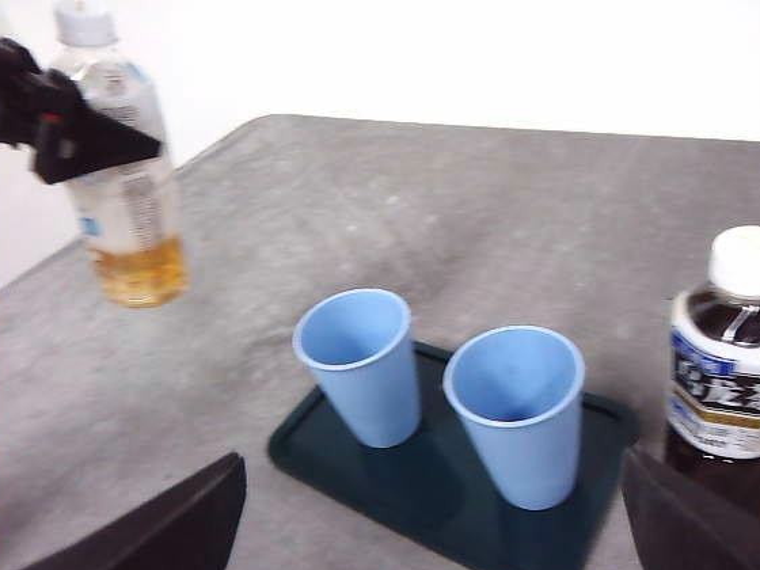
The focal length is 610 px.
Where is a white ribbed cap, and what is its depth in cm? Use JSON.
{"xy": [752, 261], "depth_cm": 26.1}
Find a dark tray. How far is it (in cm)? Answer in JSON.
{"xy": [426, 487], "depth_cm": 44.5}
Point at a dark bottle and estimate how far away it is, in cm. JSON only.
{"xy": [743, 331], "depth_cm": 26.8}
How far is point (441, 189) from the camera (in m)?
0.76
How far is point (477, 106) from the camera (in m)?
0.84
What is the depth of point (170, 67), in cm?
107.1
